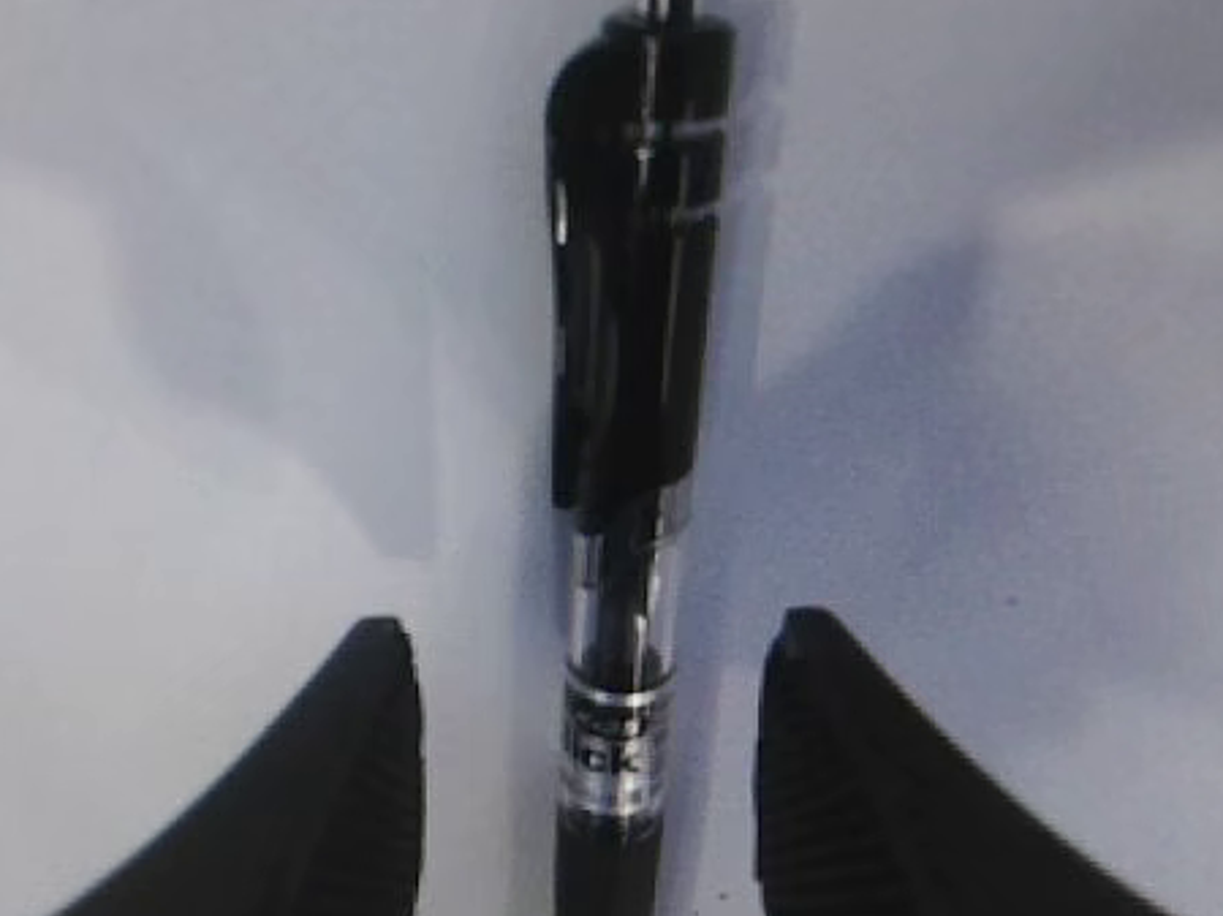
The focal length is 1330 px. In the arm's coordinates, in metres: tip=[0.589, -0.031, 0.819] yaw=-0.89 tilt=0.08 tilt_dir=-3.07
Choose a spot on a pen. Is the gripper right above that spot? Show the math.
Pen: at (631, 398)
Going straight down, the gripper lands at: (586, 573)
Gap right in the picture: about 0.004 m
Gap up in the picture: about 0.020 m
Picture right, in the arm's axes = (cos(yaw), sin(yaw)) = (cos(-0.89), sin(-0.89)) = (0.629, -0.777)
Picture up, in the arm's axes = (-sin(yaw), cos(yaw)) = (0.777, 0.629)
Move = gap right * picture right + gap up * picture up = 0.004 * (0.629, -0.777) + 0.020 * (0.777, 0.629) = (0.018, 0.009) m
Goal = tip + move = (0.589, -0.031) + (0.018, 0.009) = (0.607, -0.022) m
Distance to move = sqrt(0.018^2 + 0.009^2) = 0.02012 m
Lined up (within 0.02 m)? 0.02012 >= 0.02, so no
